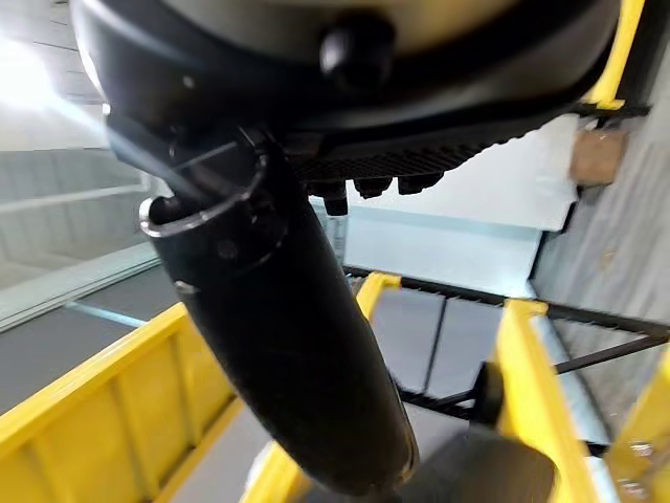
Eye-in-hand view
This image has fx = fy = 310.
The distance from the camera to point [432, 168] is 0.08 m.
The camera is separated from point [440, 285] by 0.87 m.
In camera coordinates, point [229, 285] has a depth of 0.06 m.
Point [404, 160] lies at roughly 0.07 m from the camera.
A string stretched from point [432, 168] to point [229, 285] would measure 0.06 m.
The vector from point [293, 410] to point [440, 285] has a length of 0.85 m.
The picture puts point [226, 327] at a depth of 0.07 m.
Seen from the camera, point [359, 434] lies at a depth of 0.09 m.
